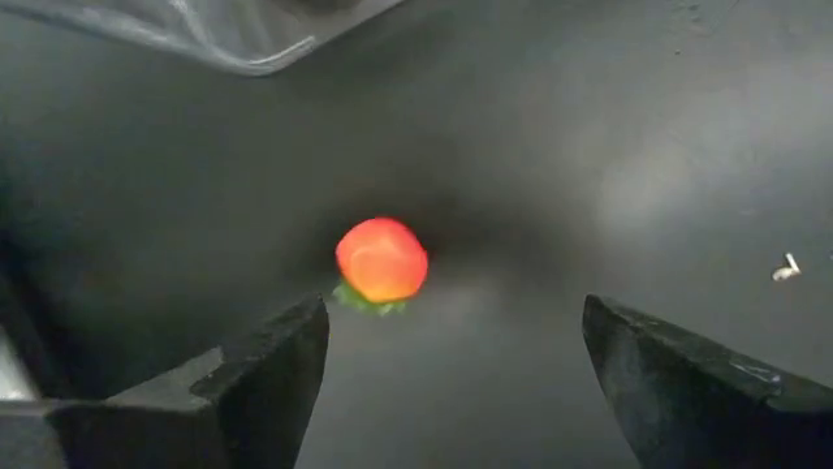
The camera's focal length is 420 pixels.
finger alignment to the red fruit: left 24 millimetres / up 1 millimetre
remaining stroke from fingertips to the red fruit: 39 millimetres
